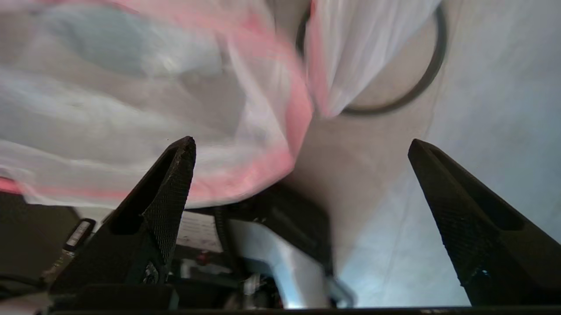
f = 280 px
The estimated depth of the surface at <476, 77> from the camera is 19.3 inches.
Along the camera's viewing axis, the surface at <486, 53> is 18.4 inches out.
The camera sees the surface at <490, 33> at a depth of 17.7 inches.
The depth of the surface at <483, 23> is 17.5 inches.
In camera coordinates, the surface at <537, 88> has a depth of 19.0 inches.
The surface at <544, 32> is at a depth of 17.2 inches.
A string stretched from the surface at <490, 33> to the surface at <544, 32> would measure 3.0 inches.
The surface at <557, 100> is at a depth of 19.2 inches.
